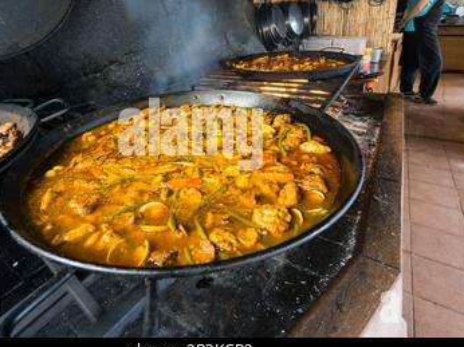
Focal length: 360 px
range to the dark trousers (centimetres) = 356
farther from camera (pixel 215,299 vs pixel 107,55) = pixel 107,55
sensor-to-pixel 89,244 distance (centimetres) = 90
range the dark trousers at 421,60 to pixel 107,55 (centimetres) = 331
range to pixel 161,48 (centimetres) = 195
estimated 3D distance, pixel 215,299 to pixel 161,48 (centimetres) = 143
